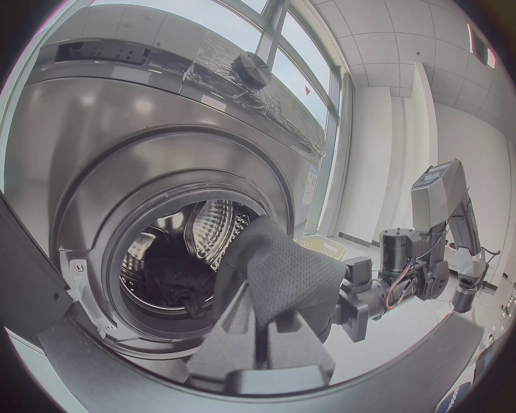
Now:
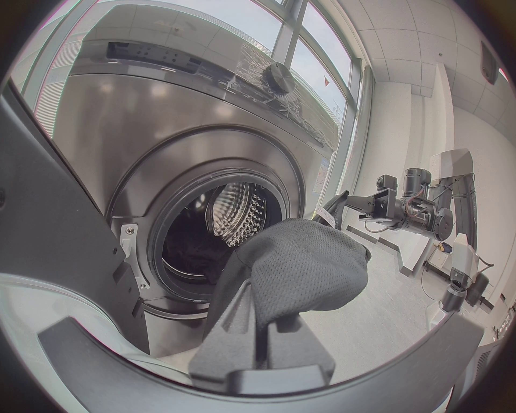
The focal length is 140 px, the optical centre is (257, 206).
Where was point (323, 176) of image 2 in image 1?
[312, 185]
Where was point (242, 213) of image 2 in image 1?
[227, 231]
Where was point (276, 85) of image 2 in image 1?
[250, 78]
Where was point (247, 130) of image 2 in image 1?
[214, 132]
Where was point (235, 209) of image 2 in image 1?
[219, 227]
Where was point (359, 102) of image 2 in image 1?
[340, 110]
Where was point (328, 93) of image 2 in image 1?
[309, 103]
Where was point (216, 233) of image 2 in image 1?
[199, 255]
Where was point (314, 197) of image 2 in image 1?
[304, 209]
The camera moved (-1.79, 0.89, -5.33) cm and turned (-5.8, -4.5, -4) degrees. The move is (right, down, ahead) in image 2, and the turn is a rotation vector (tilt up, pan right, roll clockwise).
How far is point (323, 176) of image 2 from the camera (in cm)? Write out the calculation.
In image 1: (312, 185)
Lens distortion: small
Without the rotation = (312, 185) rotated by (5.8, 4.5, 4) degrees = (328, 174)
Shift in x = 328 - 323 = 5 px, too small to triangulate
Depth: about 40.4 cm
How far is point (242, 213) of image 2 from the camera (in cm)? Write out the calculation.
In image 1: (227, 231)
Lens distortion: small
Without the rotation = (227, 231) rotated by (5.8, 4.5, 4) degrees = (237, 215)
Shift in x = 237 - 242 = -5 px, too small to triangulate
Depth: about 65.0 cm
